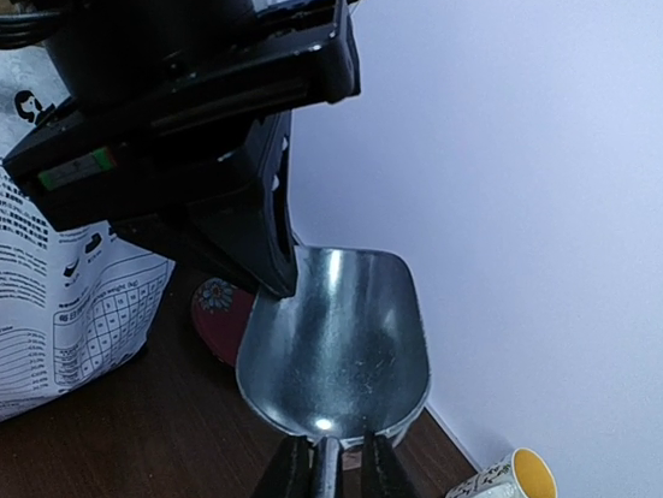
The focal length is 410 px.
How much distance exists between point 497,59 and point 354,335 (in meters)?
0.56

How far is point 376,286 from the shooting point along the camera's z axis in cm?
15.4

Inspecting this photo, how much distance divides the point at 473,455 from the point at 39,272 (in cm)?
61.5

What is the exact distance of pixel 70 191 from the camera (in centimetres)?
9.5

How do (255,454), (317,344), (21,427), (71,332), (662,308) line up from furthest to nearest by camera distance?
(662,308), (255,454), (21,427), (71,332), (317,344)

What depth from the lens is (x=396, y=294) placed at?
0.15 meters

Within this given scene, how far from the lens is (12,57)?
0.420 feet

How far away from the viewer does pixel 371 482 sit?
0.07 m

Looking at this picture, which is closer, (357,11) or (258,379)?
(258,379)

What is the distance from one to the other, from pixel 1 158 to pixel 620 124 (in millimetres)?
623

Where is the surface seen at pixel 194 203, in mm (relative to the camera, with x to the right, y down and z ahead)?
(-34, -11, 96)

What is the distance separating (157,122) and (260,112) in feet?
0.08

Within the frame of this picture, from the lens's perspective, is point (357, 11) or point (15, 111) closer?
point (15, 111)

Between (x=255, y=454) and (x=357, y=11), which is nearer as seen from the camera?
(x=255, y=454)

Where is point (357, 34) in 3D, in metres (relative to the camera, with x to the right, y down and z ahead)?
(0.050, -0.400, 0.689)

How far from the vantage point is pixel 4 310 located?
0.18 m

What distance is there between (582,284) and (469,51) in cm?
38.4

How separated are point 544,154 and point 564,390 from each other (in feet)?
1.07

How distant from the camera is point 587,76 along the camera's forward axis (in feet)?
1.48

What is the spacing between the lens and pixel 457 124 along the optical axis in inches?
22.81

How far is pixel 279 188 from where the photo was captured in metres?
0.15

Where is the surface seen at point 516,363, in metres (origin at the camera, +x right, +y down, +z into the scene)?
(0.263, 0.165, 0.525)

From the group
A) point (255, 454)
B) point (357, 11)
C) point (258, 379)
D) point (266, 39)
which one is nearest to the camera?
point (266, 39)
